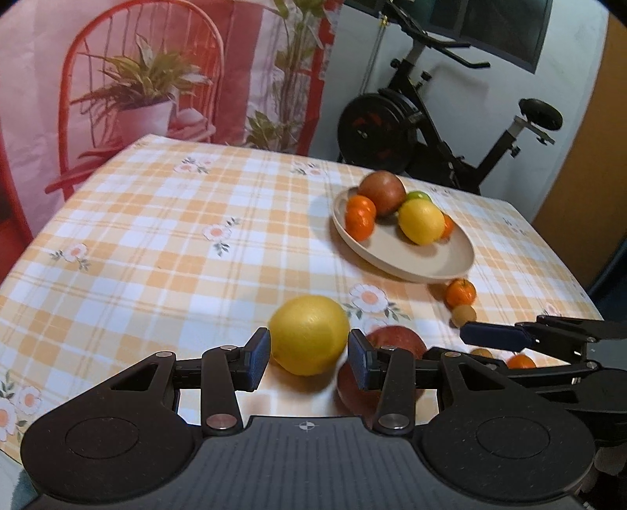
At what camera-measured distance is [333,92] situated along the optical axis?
1.408 metres

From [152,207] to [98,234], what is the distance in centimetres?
7.9

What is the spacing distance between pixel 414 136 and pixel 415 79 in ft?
0.960

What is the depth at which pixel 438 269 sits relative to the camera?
1.085 feet

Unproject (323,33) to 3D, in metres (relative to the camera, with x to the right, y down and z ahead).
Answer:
(0.055, -0.793, 0.768)

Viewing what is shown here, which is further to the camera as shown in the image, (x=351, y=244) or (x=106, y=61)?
(x=106, y=61)

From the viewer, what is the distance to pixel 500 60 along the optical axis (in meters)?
0.933

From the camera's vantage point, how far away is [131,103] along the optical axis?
0.451 meters

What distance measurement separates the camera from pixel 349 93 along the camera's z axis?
147.2 centimetres

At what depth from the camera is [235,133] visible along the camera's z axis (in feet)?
2.530

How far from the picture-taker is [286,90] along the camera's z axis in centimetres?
81.9

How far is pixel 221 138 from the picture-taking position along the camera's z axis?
74.0cm

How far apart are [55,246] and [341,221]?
0.344m

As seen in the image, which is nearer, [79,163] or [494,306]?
[494,306]

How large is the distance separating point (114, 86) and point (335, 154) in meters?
1.462

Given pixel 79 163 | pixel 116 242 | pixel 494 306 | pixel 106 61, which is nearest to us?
pixel 116 242

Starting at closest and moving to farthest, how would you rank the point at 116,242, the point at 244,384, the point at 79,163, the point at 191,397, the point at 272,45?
the point at 244,384, the point at 191,397, the point at 116,242, the point at 79,163, the point at 272,45

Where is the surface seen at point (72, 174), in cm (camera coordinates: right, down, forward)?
(-46.9, -18.2, 42.4)

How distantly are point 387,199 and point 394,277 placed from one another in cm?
10.8

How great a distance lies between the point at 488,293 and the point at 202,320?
1.090 feet

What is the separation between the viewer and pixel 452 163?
990mm

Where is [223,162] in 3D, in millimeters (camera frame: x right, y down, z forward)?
(-138, -168, 445)

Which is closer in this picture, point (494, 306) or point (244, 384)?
point (244, 384)
